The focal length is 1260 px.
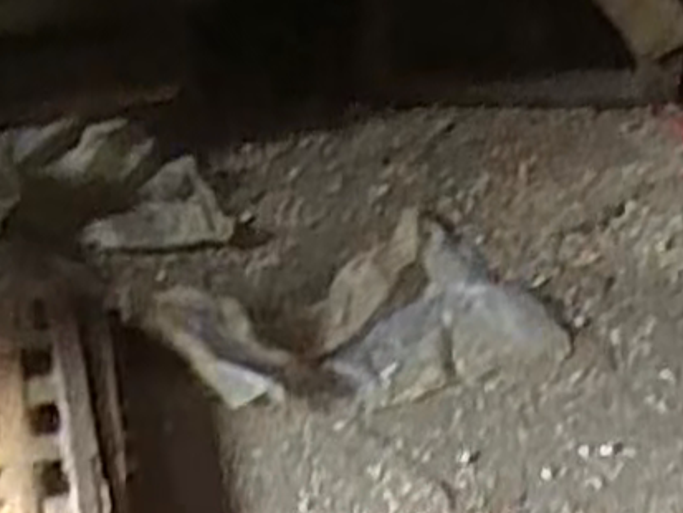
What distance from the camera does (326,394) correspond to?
3.934 ft

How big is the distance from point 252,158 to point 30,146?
0.27 meters

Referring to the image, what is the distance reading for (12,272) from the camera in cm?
127.3

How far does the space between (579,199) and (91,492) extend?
27.39 inches

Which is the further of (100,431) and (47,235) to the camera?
(47,235)

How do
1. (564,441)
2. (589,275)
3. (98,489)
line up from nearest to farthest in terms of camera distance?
(98,489), (564,441), (589,275)

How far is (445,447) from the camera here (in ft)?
3.79

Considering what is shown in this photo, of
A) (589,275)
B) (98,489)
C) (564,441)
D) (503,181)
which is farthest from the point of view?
(503,181)

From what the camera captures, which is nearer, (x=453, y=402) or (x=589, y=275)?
(x=453, y=402)

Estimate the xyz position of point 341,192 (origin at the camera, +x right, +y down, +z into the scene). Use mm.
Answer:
(-1, -73, 1471)

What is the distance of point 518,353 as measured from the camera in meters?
1.25

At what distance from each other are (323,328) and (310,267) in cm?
12.9

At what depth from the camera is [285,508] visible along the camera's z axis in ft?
3.65

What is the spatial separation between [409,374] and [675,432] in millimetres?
252

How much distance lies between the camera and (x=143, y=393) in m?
1.21

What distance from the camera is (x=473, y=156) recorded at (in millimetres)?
1530

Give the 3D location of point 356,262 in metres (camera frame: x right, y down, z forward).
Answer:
(0.015, 0.007, 1.367)

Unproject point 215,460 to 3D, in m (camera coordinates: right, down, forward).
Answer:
(-0.117, 0.190, 1.157)

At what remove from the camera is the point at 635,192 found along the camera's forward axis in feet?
4.81

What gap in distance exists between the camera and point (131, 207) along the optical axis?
1456 millimetres

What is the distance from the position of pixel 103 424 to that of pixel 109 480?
0.08m

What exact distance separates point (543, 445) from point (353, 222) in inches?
15.67

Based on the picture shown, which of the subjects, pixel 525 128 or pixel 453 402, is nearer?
pixel 453 402
